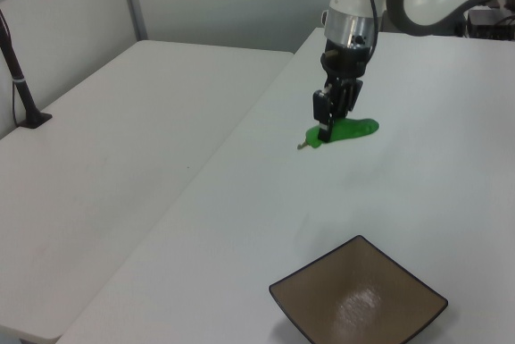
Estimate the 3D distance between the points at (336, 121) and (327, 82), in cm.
10.5
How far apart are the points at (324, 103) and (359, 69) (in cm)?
8.1
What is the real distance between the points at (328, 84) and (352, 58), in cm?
6.0
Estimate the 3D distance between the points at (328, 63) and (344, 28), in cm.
7.0
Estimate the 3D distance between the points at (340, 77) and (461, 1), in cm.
23.1
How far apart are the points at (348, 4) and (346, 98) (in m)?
0.178
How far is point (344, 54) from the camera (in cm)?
88.7
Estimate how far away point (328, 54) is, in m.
0.907
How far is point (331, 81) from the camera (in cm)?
91.5
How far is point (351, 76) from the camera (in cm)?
90.6
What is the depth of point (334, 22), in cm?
87.0
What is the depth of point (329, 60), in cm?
90.5
